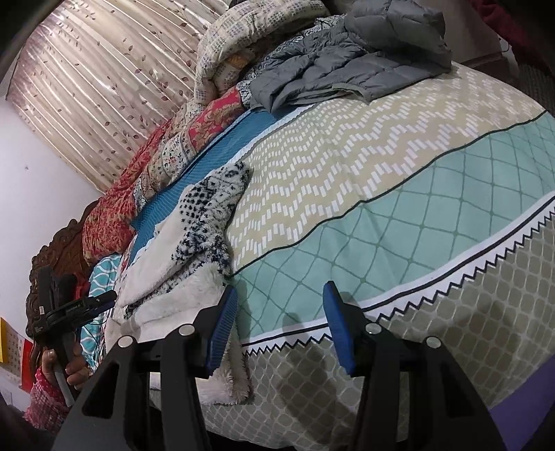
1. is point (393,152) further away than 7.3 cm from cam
yep
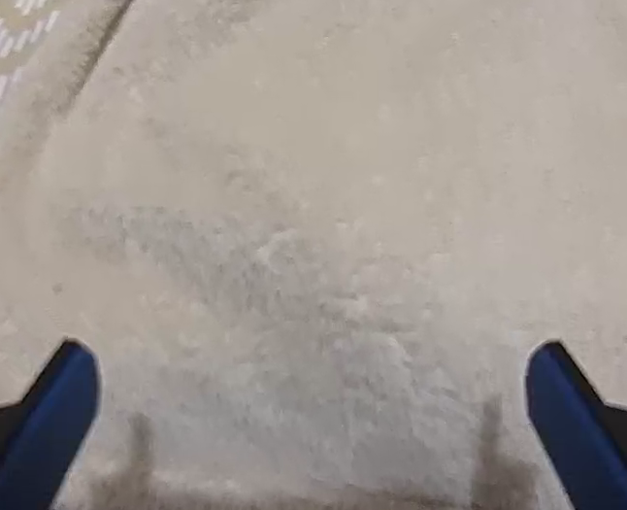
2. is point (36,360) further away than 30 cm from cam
nope
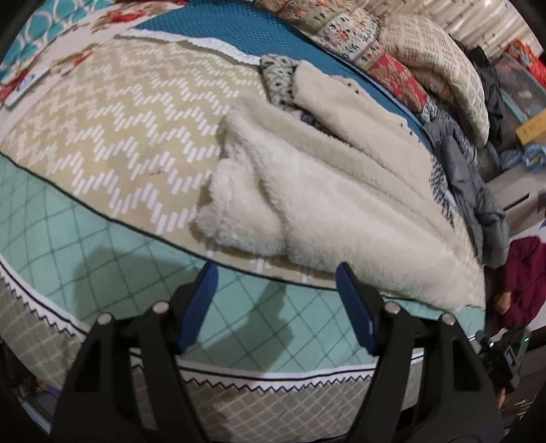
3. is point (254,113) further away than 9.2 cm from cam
yep
